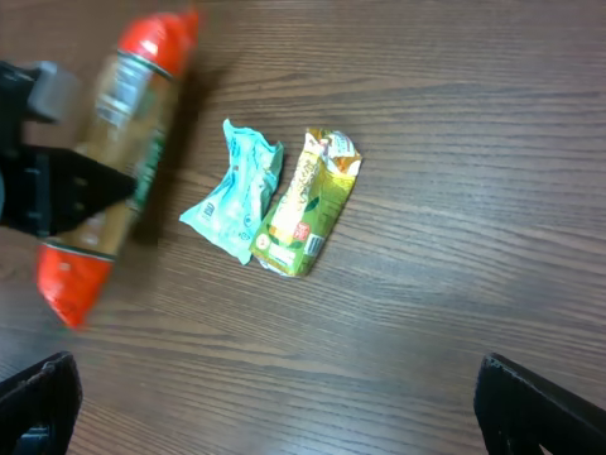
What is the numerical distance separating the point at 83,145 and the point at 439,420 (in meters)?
0.405

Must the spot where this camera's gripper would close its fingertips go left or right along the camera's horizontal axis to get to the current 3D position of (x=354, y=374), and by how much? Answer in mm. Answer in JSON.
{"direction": "right", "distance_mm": 54}

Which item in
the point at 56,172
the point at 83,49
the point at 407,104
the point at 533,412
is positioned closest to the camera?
the point at 533,412

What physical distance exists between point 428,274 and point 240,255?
18.1 cm

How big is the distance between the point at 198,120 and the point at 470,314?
343 mm

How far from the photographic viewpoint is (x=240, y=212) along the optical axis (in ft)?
1.322

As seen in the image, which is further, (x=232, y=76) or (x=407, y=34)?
(x=232, y=76)

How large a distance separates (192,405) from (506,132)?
0.406 m

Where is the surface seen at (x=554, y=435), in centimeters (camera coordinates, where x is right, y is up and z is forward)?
(4.2, -3.5, 7.2)

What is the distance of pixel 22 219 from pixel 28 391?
26.9cm

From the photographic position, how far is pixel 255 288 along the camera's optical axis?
16.57 inches

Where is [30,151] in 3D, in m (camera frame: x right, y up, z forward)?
(-0.203, 0.057, 0.289)

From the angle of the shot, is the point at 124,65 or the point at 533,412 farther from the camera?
the point at 124,65

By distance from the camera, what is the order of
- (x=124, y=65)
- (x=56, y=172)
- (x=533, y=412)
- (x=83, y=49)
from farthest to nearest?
(x=83, y=49) → (x=124, y=65) → (x=56, y=172) → (x=533, y=412)

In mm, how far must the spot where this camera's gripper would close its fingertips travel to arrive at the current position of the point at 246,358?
340

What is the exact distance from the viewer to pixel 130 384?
1.471 feet

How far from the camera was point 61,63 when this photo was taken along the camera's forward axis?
20.86 inches

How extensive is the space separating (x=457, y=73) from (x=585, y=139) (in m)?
0.120

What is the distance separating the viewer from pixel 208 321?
43.1cm

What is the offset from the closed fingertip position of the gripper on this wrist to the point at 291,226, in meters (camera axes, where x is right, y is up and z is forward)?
(-0.005, 0.035, 0.273)

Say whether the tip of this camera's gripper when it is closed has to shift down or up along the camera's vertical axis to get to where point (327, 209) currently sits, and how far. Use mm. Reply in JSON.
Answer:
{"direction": "up", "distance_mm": 51}

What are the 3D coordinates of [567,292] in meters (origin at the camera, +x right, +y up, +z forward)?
(0.216, -0.053, 0.348)

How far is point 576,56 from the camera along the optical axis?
1.201 ft

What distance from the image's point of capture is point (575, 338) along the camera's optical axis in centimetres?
34.4

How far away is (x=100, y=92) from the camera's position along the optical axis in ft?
1.195

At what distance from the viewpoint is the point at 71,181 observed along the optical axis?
0.996ft
